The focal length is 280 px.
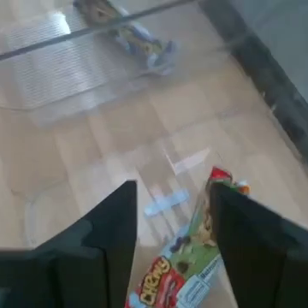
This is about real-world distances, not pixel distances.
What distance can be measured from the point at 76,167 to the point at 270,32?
21.9 cm

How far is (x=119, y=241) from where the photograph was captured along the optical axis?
3.00 inches

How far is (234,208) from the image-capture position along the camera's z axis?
83mm

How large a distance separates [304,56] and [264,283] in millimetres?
231

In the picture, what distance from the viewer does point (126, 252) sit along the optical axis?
86mm

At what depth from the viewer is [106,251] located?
6.1 cm

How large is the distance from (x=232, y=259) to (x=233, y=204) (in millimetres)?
17

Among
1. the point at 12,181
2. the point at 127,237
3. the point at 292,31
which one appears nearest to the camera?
the point at 127,237

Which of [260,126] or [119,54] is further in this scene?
[119,54]

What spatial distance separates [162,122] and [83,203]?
0.098 metres

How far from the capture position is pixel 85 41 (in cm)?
28.2

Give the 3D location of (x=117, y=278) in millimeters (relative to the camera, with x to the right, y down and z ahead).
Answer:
(-10, 34, 75)

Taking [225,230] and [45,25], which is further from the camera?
[45,25]

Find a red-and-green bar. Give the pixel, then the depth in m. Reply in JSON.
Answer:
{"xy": [187, 262], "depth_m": 0.185}

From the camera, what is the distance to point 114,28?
275mm

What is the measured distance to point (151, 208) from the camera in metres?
0.223

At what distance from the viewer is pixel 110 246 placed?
0.065 m

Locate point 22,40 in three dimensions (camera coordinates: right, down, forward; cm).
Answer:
(-13.5, -11.6, 28.0)
